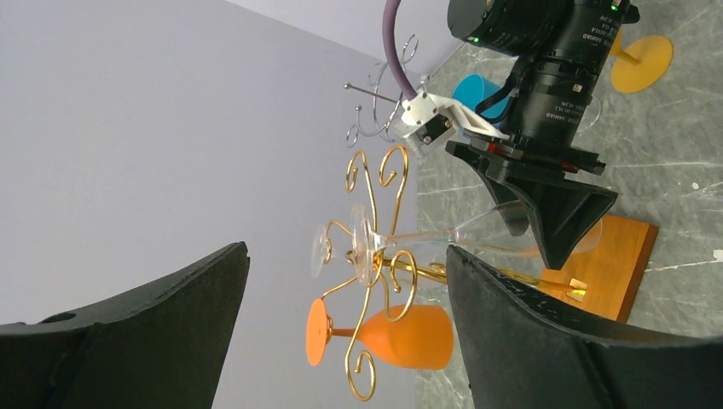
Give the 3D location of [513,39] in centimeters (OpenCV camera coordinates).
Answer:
(10.3, -11.2, 24.5)

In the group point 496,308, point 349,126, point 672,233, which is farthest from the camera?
point 349,126

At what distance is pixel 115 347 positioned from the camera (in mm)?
68

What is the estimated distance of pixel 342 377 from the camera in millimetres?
755

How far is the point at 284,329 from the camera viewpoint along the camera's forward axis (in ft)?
2.416

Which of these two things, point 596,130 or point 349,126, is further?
point 349,126

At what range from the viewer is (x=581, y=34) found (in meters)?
0.249

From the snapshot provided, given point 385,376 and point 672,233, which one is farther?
point 385,376

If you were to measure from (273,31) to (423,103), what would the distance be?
2.589 ft

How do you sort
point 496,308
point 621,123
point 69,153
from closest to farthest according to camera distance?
1. point 496,308
2. point 621,123
3. point 69,153

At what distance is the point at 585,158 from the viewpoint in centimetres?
27.7

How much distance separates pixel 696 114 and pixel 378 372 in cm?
68.5

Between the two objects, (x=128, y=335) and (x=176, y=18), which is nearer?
(x=128, y=335)

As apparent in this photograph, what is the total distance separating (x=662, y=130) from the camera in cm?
44.2

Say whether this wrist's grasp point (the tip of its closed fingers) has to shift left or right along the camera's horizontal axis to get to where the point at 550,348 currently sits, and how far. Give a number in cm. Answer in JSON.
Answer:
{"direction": "right", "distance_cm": 4.1}

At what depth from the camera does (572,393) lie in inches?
2.42

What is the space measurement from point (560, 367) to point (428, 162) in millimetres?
898

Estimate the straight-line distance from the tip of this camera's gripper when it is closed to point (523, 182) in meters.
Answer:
0.170

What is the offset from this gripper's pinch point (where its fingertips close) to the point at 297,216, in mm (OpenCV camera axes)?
(-133, 3, 662)

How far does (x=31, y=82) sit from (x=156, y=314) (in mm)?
830

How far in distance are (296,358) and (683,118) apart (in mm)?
716

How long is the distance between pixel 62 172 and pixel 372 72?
737 millimetres

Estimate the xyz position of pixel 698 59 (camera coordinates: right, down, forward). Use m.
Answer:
(0.393, -0.172, 0.424)

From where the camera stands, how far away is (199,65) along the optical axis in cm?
80.5

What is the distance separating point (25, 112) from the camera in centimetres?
64.0

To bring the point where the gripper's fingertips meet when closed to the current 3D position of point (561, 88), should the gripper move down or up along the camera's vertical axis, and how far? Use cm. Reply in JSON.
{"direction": "up", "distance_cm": 10.3}

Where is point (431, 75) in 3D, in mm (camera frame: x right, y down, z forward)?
(202, -372, 1039)
